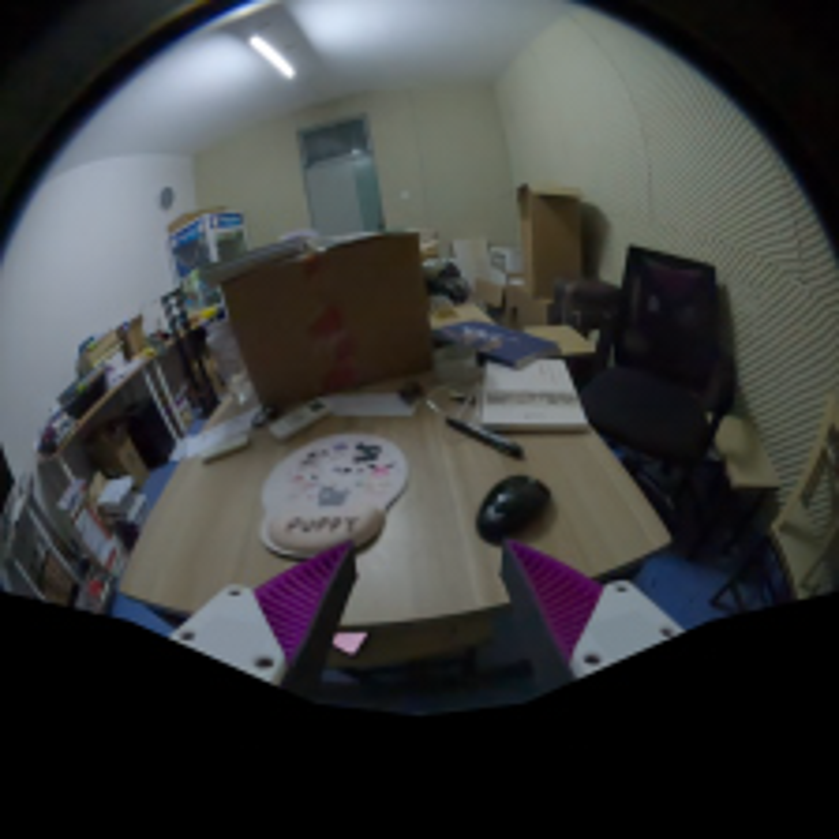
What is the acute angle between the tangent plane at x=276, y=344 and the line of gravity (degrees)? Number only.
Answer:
2
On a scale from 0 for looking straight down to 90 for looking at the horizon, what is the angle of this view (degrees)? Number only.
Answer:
57
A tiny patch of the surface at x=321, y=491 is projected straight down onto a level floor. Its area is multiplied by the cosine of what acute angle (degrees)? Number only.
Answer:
1
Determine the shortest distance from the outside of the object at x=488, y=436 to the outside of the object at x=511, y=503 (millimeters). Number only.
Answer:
85
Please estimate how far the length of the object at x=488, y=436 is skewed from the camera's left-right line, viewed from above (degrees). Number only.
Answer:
49
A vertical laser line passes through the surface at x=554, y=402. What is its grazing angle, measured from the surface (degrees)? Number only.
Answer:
89
